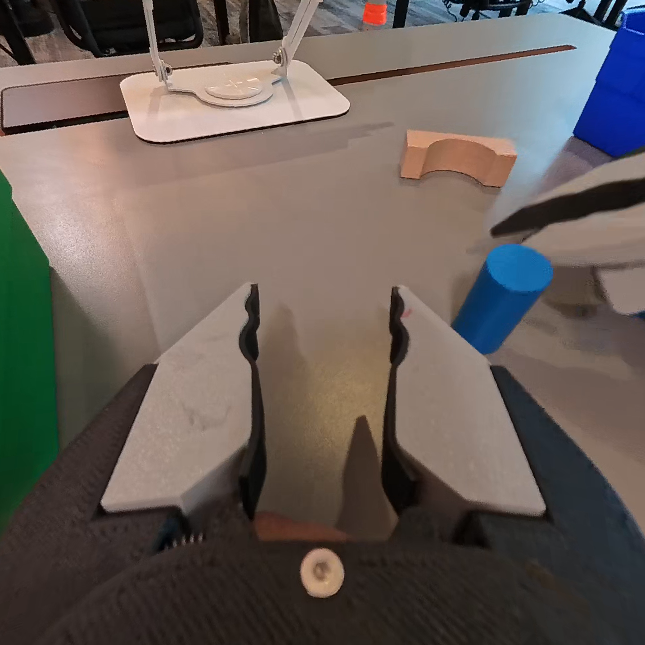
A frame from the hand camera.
From the camera's point of view, how much farther is pixel (444, 257) than pixel (490, 475)? Give it in cm.
19.4
distance from pixel (34, 97) to pixel (444, 257)? Give it in cm.
45.1
Judge whether pixel (268, 8) lies more than 300 centimetres away from the camera. Answer yes or no.
no
depth of pixel (542, 372) relative to pixel (182, 510), how much more
Give it in cm.
14.3
Calculate the distance from pixel (490, 475) to pixel (268, 8). Give it in cm.
240.2
Give me the depth of pixel (223, 174). Give it in cm.
31.4
I need the actual distance from pixel (182, 510) to pixel (542, 372), not the on-screen one. Give it in cm.
20.7
